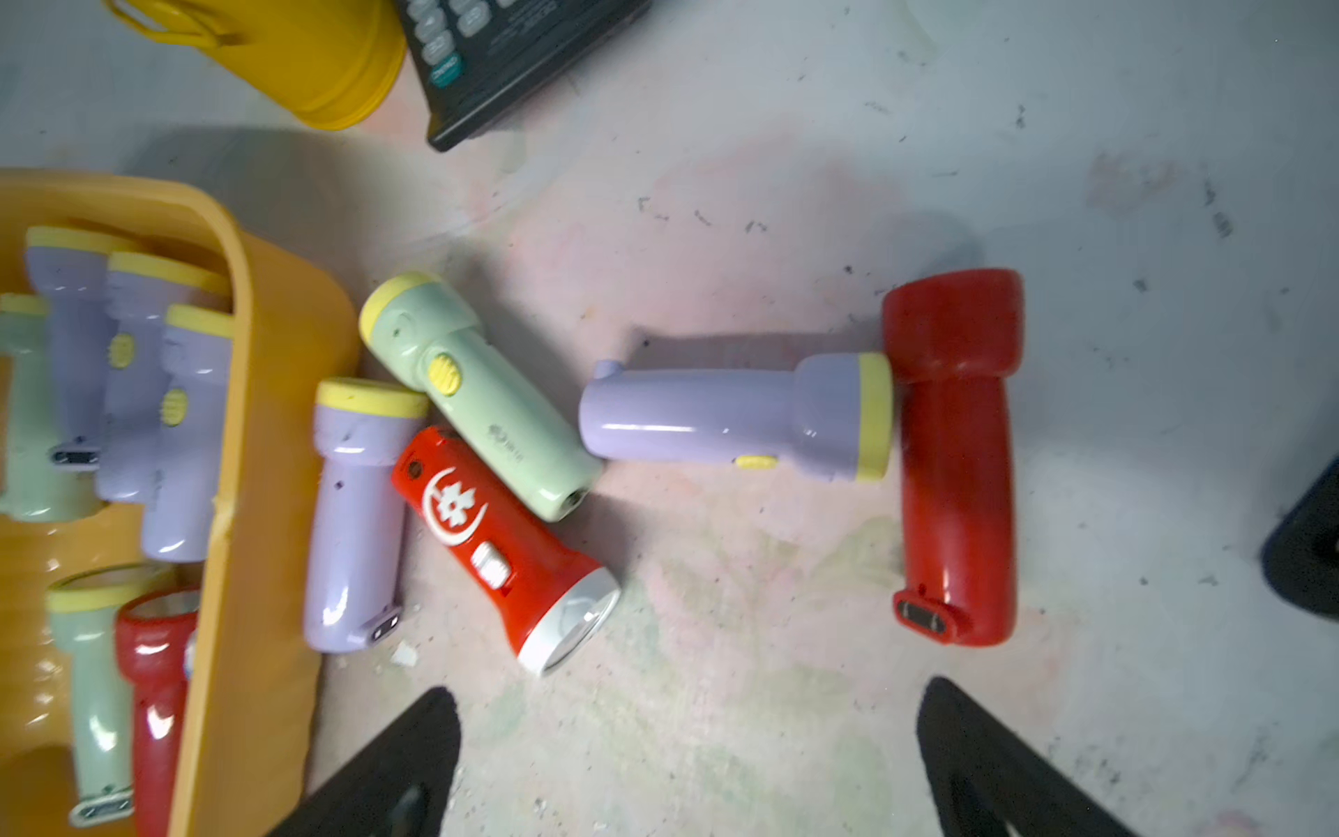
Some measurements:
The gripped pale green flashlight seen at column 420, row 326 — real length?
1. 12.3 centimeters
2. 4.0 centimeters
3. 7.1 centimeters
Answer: 1.
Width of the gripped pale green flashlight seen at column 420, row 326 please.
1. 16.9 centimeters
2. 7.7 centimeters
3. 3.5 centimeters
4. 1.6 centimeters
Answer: 3.
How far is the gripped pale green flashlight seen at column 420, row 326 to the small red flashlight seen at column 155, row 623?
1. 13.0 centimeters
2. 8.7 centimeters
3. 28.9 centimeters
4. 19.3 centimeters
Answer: 4.
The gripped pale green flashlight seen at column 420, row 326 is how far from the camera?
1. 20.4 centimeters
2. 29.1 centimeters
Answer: 1.
